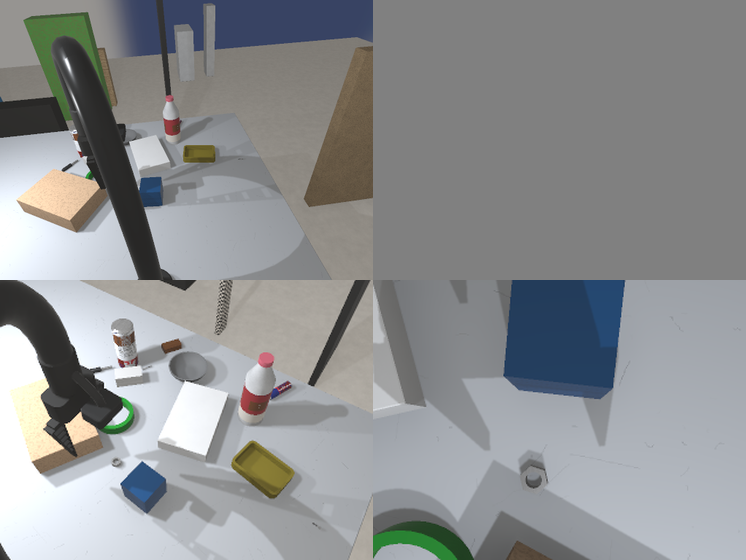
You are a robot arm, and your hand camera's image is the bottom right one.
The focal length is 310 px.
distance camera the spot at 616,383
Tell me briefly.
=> Looks like 24.9 centimetres.
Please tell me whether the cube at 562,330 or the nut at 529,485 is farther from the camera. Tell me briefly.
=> The nut, I'd say.
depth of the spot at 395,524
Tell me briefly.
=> It's 24.7 centimetres away.
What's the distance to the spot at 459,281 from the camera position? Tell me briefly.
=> About 25.3 centimetres.
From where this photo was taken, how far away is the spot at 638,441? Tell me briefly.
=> Somewhere near 24.7 centimetres.
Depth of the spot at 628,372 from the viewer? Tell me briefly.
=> Approximately 24.9 centimetres.
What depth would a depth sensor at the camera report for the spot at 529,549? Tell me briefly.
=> I'd estimate 23.9 centimetres.
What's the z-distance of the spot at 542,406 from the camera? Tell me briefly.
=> That's 24.9 centimetres.
